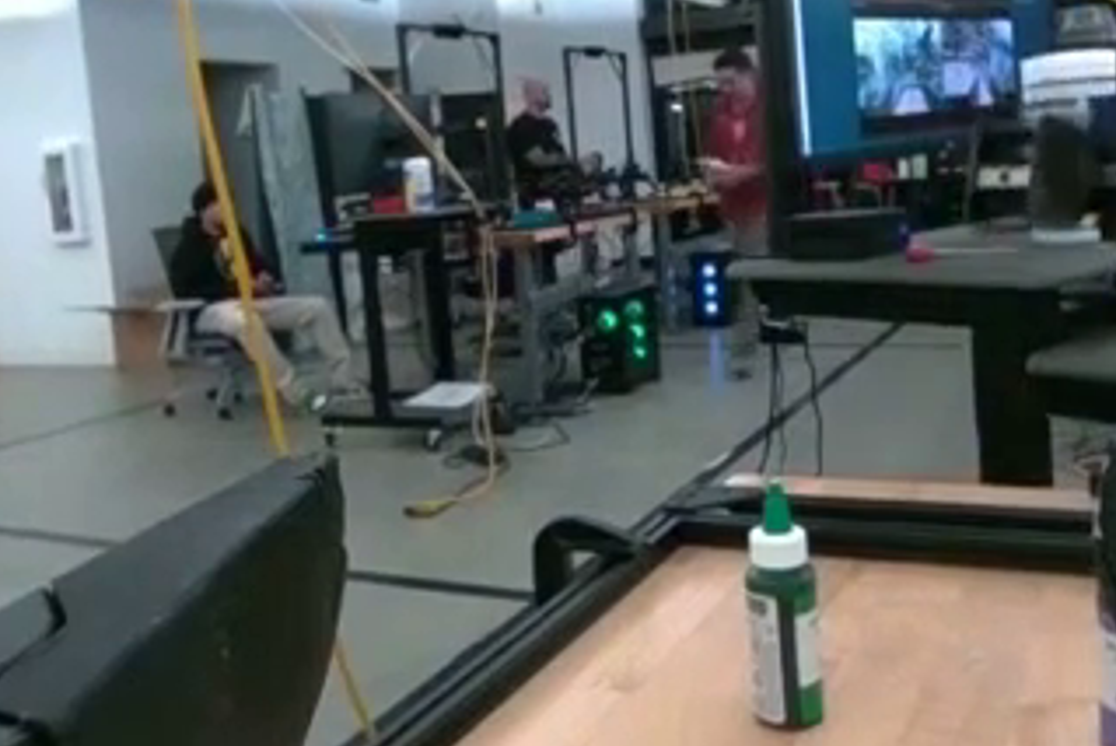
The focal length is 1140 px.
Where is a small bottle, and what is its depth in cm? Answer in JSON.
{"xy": [781, 576], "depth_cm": 55.0}
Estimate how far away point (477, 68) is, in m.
5.432
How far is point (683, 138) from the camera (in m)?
5.397
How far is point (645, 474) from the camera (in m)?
3.751
